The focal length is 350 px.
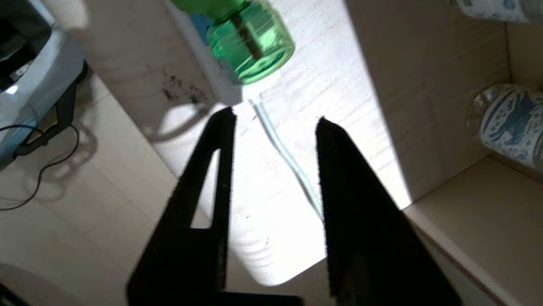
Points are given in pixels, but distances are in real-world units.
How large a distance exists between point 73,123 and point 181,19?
966mm

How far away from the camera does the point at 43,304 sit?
132.0 centimetres

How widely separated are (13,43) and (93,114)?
345 millimetres

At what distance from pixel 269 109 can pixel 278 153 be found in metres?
0.048

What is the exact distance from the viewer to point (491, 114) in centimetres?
36.8

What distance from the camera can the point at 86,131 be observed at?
1070 mm

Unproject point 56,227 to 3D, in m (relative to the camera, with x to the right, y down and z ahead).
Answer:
(-0.771, 0.268, 1.194)

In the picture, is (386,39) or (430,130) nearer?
(386,39)

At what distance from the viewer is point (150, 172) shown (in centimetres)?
119.2

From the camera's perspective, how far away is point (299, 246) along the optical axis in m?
0.404

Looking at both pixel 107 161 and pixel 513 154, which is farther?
pixel 107 161

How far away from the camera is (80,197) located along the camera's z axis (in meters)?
1.167

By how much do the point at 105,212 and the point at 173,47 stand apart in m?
1.123

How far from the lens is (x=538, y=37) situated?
341 mm

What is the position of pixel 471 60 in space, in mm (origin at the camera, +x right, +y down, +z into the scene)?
(205, -95, 368)

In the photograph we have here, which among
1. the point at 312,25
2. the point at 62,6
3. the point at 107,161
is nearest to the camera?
the point at 62,6

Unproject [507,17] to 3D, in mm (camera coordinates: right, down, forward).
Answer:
(182, -106, 277)

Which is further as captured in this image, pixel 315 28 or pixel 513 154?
pixel 513 154

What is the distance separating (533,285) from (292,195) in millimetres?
219

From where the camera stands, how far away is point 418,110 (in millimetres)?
374

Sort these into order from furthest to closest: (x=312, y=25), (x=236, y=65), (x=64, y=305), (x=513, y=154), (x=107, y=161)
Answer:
(x=64, y=305) → (x=107, y=161) → (x=513, y=154) → (x=312, y=25) → (x=236, y=65)

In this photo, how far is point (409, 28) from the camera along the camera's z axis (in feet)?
1.080

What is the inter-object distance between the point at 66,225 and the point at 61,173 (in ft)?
0.696
